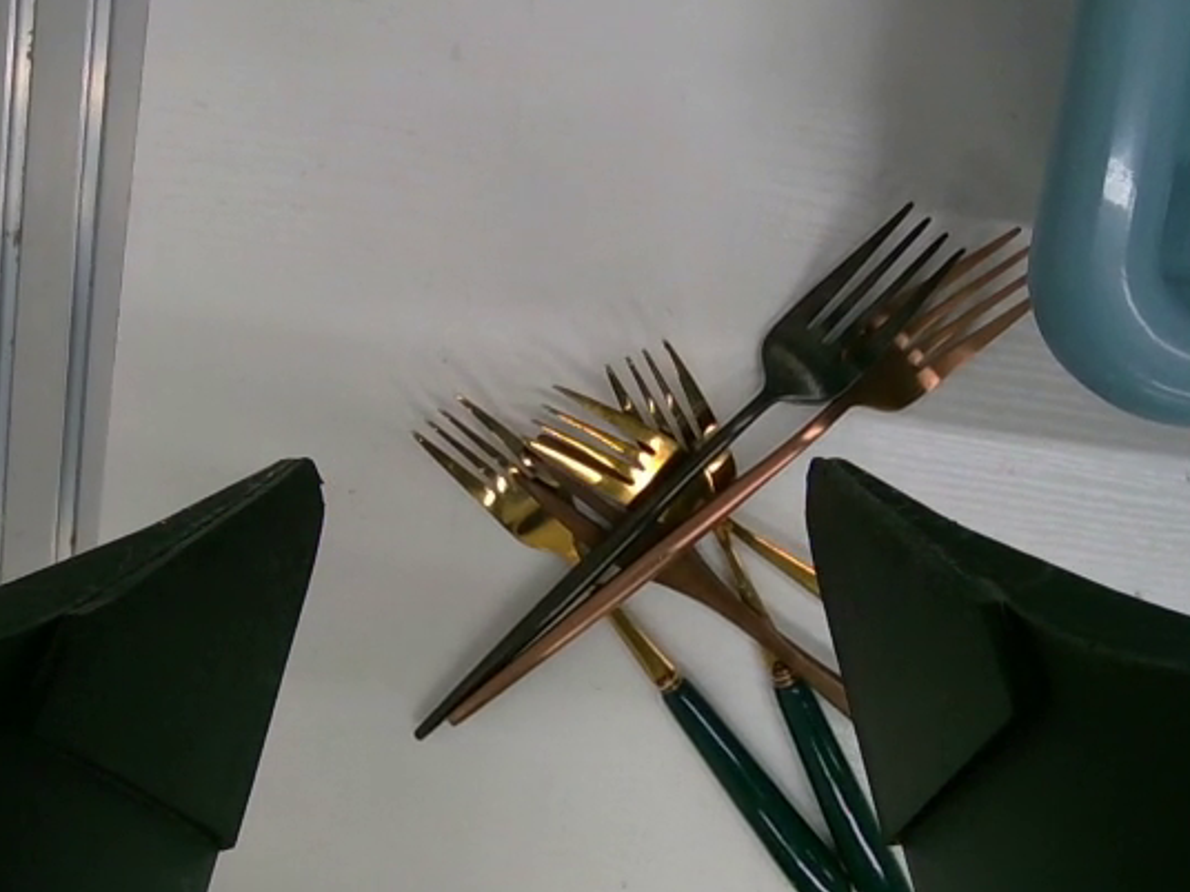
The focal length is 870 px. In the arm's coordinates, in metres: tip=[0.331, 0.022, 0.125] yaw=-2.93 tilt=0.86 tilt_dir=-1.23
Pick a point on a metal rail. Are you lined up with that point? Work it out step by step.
Metal rail: pixel (7, 214)
Going straight down, the gripper lands at: (625, 423)
Gap right in the image ≈ -0.223 m
Gap up in the image ≈ 0.072 m
Image right, in the arm's axes = (cos(yaw), sin(yaw)) = (cos(-2.93), sin(-2.93)) = (-0.978, -0.210)
Image up, in the arm's axes = (-sin(yaw), cos(yaw)) = (0.210, -0.978)
Move = gap right × image right + gap up × image up = -0.223 × (-0.978, -0.210) + 0.072 × (0.210, -0.978) = (0.233, -0.024) m
New position = tip + move = (0.331, 0.022) + (0.233, -0.024) = (0.564, -0.002) m
Length of the move = √(0.233² + (-0.024)²) = 0.234 m
Lined up (within 0.02 m)? 0.234 ≥ 0.02, so no
